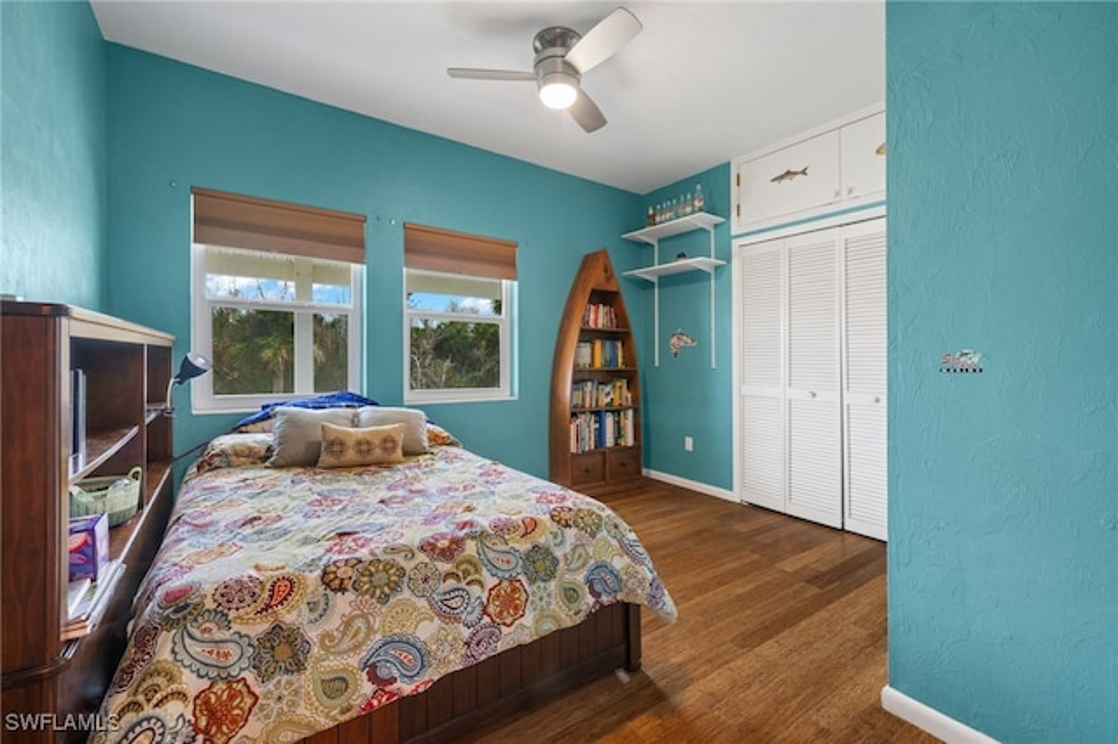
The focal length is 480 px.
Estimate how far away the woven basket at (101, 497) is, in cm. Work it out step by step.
Edges: (69, 497), (139, 497)
Physical size ≈ 22.4 cm
Apparent size = 139 - 69 = 70 px
Distance from the camera = focal length * physical size / apparent size = 480 * 22.4 / 70 = 153.6 cm
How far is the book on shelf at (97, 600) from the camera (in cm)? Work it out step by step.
Edges: (112, 561), (70, 640)
Physical size ≈ 17.9 cm
Apparent size = sqrt((112 - 70)^2 + (640 - 561)^2) = 89 px
Distance from the camera = focal length * physical size / apparent size = 480 * 17.9 / 89 = 96.5 cm
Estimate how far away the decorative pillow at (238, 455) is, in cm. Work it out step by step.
Edges: (197, 460), (271, 450)
Physical size ≈ 37.9 cm
Apparent size = sqrt((271 - 197)^2 + (460 - 450)^2) = 75 px
Distance from the camera = focal length * physical size / apparent size = 480 * 37.9 / 75 = 242.6 cm
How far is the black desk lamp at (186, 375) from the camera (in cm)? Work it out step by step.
Edges: (207, 359), (163, 410)
Physical size ≈ 31.9 cm
Apparent size = sqrt((207 - 163)^2 + (410 - 359)^2) = 67 px
Distance from the camera = focal length * physical size / apparent size = 480 * 31.9 / 67 = 228.5 cm
